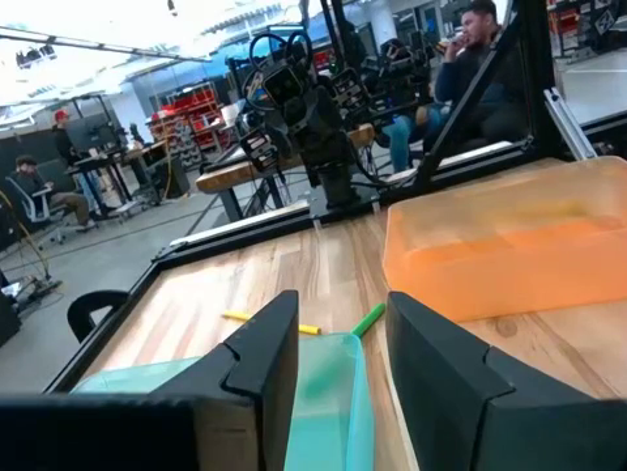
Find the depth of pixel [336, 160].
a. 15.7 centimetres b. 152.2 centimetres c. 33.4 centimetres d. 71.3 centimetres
d

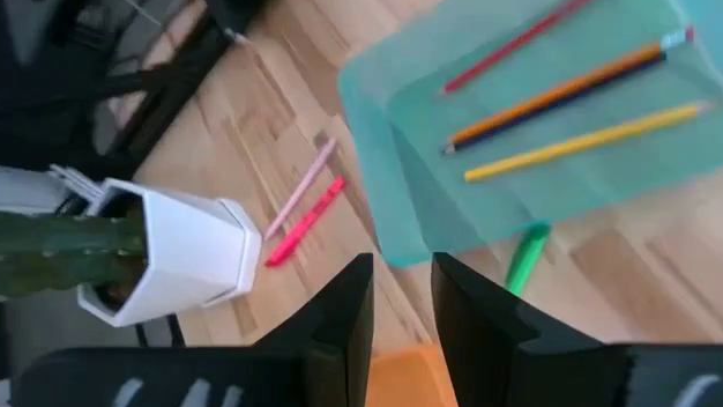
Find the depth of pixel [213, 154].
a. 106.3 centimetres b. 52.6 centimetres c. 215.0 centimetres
b

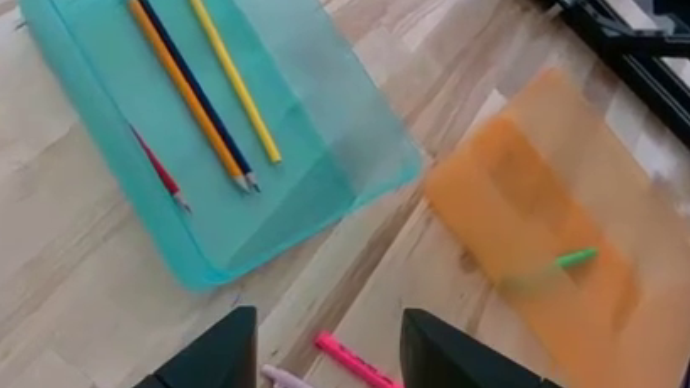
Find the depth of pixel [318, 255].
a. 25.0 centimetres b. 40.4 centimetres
b

